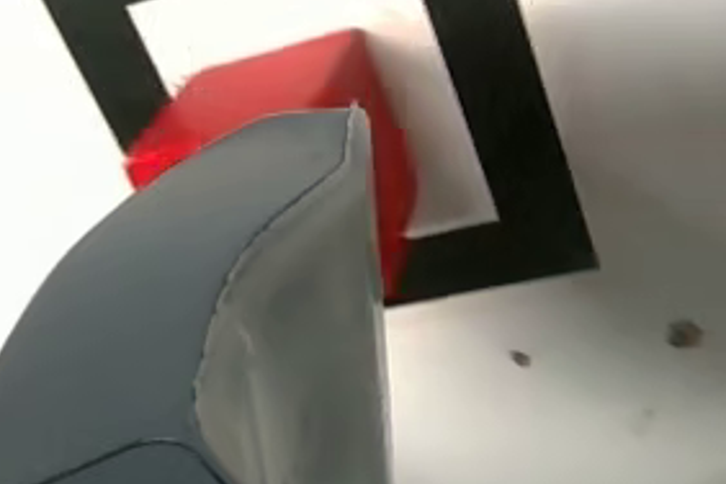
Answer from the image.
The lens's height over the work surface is one hundred ninety-two millimetres.
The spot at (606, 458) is zero millimetres above the work surface.
